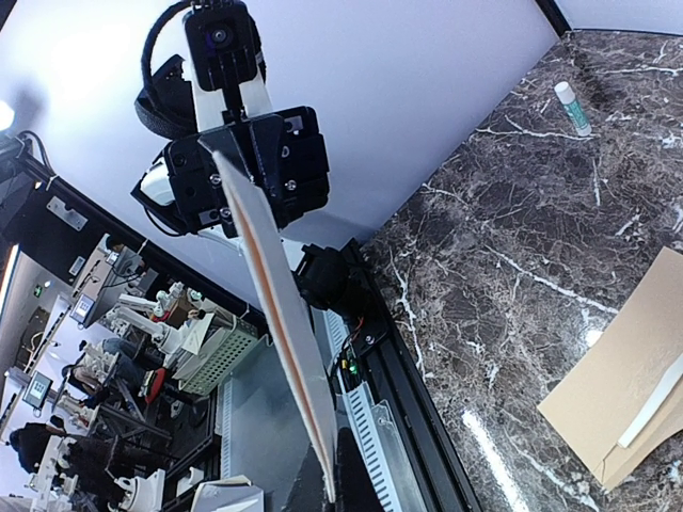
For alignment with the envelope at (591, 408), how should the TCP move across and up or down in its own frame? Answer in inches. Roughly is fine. 9 inches right, then 6 inches down.
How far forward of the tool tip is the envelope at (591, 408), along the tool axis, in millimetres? 113 millimetres.
